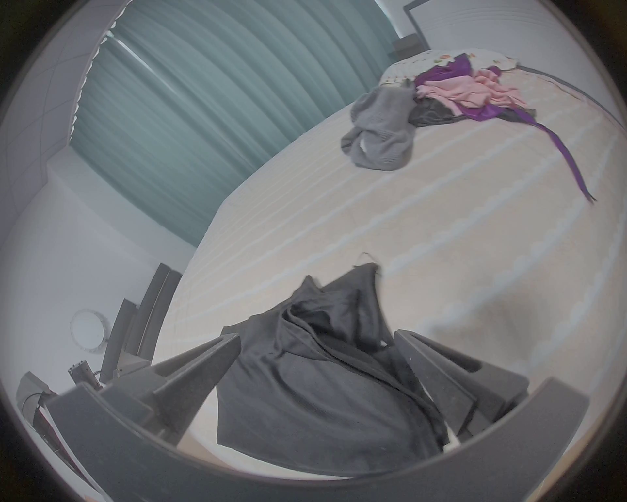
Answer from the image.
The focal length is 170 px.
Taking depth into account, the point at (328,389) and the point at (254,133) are 1.654 m apart.
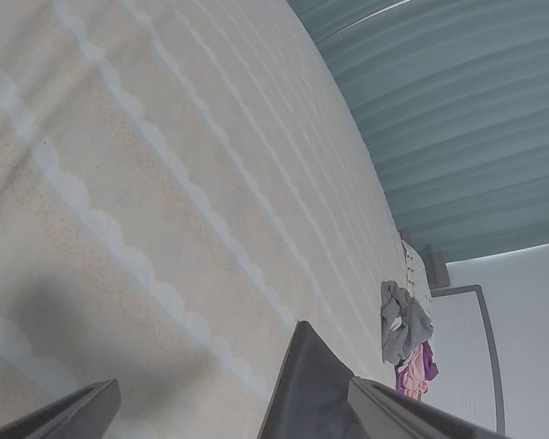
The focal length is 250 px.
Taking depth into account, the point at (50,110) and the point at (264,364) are 0.248 m apart.
